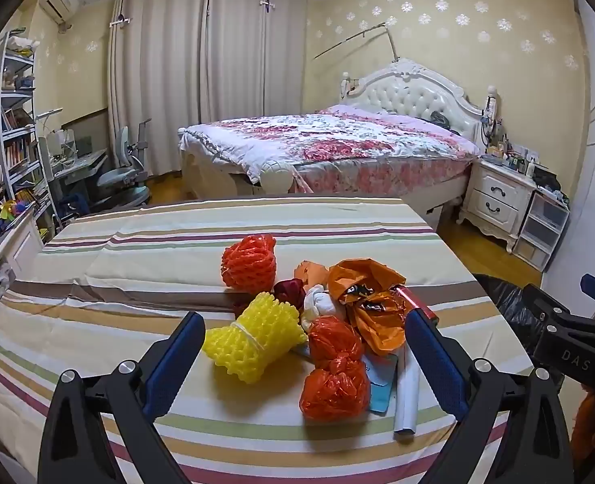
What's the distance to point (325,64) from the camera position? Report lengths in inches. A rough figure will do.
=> 108 inches
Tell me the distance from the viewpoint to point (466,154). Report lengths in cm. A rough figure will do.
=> 124 centimetres
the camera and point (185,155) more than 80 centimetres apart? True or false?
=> true
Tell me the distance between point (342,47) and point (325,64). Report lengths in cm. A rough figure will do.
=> 38 centimetres
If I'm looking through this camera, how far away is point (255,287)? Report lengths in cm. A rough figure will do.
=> 22 centimetres
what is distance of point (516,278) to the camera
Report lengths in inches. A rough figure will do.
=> 44 inches
